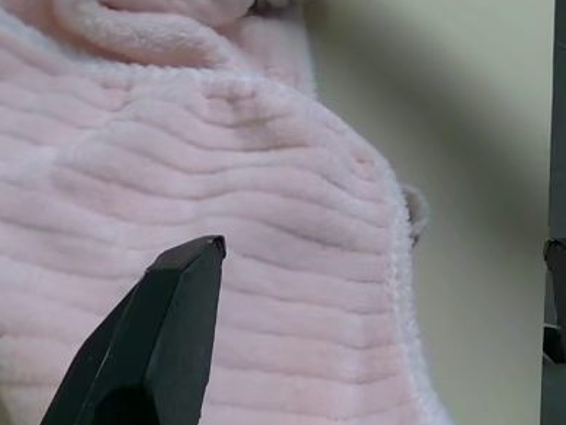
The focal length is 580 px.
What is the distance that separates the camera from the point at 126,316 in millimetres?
91

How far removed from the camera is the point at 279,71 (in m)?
0.275

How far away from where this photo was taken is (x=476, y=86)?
306 mm

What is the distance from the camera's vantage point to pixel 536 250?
0.242 meters

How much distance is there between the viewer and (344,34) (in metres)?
0.311

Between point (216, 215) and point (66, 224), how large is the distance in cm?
5.0

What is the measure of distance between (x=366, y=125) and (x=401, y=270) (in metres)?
0.083

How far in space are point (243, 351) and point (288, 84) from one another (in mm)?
134

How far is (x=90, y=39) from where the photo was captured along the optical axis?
247mm

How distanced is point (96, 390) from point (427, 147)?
219mm

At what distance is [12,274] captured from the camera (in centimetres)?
18.6

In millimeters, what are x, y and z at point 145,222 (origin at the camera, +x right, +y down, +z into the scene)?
(-47, 4, 205)

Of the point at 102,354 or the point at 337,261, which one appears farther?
the point at 337,261

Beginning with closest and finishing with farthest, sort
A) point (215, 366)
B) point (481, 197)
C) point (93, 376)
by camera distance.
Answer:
1. point (93, 376)
2. point (215, 366)
3. point (481, 197)

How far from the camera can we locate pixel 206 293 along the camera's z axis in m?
0.112

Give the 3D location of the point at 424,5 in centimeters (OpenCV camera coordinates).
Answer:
(8.6, -12.7, 34.5)

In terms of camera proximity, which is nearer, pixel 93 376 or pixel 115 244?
pixel 93 376

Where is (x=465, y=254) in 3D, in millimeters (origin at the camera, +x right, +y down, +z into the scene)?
(76, 18, 232)

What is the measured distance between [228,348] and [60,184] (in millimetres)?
81

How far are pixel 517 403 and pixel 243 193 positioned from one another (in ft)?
0.419

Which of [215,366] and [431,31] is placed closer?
[215,366]

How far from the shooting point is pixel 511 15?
0.362 meters

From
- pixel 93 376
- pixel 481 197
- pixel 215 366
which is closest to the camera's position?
pixel 93 376
